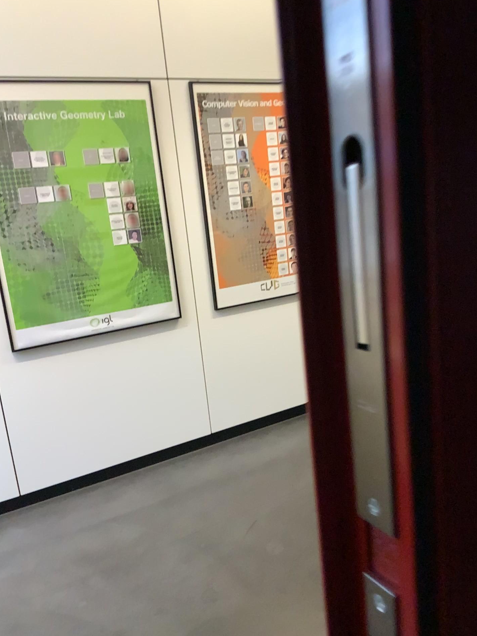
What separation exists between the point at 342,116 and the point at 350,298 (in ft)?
0.31

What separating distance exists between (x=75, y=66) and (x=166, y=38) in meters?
0.53

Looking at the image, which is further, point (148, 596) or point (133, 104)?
point (133, 104)

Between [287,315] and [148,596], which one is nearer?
[148,596]

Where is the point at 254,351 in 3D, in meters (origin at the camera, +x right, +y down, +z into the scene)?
(0.10, 0.21, 3.43)

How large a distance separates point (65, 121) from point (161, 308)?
1.08 meters

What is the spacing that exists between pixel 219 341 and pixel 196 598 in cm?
156

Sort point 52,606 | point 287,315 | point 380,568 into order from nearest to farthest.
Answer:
point 380,568, point 52,606, point 287,315

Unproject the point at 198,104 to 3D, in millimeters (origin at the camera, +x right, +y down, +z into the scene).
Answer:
(-222, -1199, 2992)

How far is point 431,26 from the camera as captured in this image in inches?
10.1

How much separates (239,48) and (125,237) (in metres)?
1.28

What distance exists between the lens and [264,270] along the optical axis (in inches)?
132

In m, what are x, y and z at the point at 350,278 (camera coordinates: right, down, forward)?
(0.06, -0.02, 0.27)

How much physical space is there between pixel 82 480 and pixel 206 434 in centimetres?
77

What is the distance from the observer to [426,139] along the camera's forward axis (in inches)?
10.0

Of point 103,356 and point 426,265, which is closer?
point 426,265

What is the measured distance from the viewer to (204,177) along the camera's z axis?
3068 millimetres

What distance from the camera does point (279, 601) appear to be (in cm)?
196

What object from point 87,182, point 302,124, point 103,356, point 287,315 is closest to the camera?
point 302,124

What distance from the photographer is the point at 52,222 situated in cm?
269

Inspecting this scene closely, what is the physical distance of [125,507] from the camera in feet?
8.90

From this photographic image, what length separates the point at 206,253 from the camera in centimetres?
315

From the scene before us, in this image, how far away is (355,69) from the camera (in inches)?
10.3
